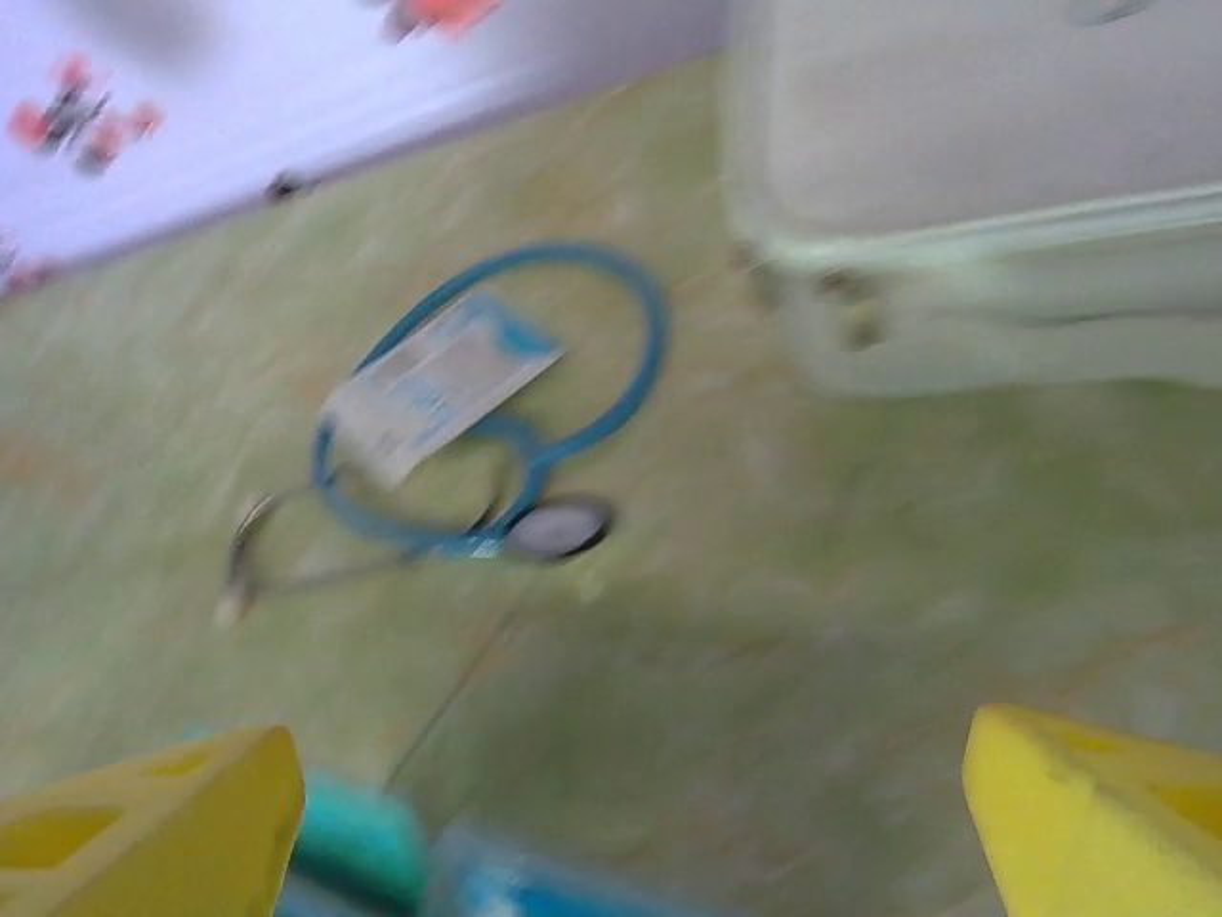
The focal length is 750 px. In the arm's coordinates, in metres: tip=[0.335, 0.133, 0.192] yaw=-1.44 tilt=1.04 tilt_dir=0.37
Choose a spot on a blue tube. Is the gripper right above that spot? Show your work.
Blue tube: pixel (409, 535)
Spot straight below the gripper: (847, 847)
Error right in the image ≈ -0.182 m
Error up in the image ≈ 0.143 m
Image right, in the arm's axes = (cos(yaw), sin(yaw)) = (cos(-1.44), sin(-1.44)) = (0.130, -0.991)
Image up, in the arm's axes = (-sin(yaw), cos(yaw)) = (0.991, 0.130)
Move = error right × image right + error up × image up = -0.182 × (0.130, -0.991) + 0.143 × (0.991, 0.130) = (0.118, 0.199) m
Target = tip + move = (0.335, 0.133) + (0.118, 0.199) = (0.453, 0.332) m
Length of the move = √(0.118² + 0.199²) = 0.231 m
Lined up (within 0.02 m)? 0.231 ≥ 0.02, so no
